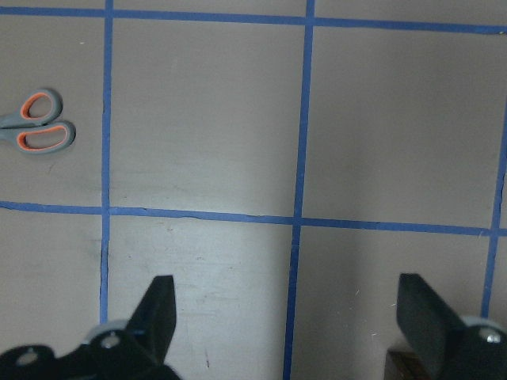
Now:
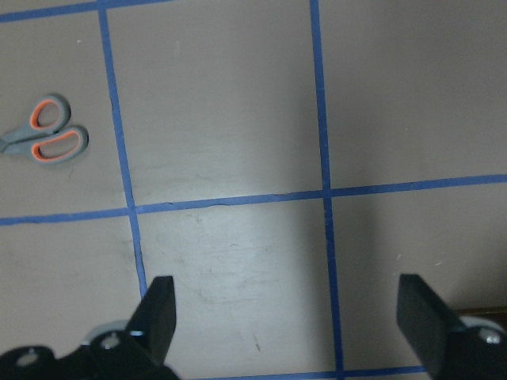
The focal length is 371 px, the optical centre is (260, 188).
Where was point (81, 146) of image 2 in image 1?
[66, 142]
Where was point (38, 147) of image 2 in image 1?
[24, 136]
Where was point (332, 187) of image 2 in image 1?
[303, 215]
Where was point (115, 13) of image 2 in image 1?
[120, 23]
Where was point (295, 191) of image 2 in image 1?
[268, 215]
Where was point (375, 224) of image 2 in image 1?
[338, 257]
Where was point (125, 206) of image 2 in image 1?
[100, 205]
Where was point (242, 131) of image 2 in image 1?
[224, 150]
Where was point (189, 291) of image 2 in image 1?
hidden
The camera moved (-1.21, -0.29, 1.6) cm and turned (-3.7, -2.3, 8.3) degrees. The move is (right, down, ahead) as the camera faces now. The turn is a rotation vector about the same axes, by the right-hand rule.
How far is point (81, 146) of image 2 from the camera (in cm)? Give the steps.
In image 1: (66, 142)
Lens distortion: small
Corrected for the turn = (66, 142) rotated by (3.7, 2.3, -8.3) degrees = (77, 146)
Disparity in x = 77 - 81 = -4 px, too small to triangulate
Depth by eye ~ 43.0 cm
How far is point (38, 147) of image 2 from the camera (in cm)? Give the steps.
In image 1: (24, 136)
Lens distortion: small
Corrected for the turn = (24, 136) rotated by (3.7, 2.3, -8.3) degrees = (36, 146)
Disparity in x = 36 - 38 = -2 px, too small to triangulate
Depth by eye ~ 44.0 cm
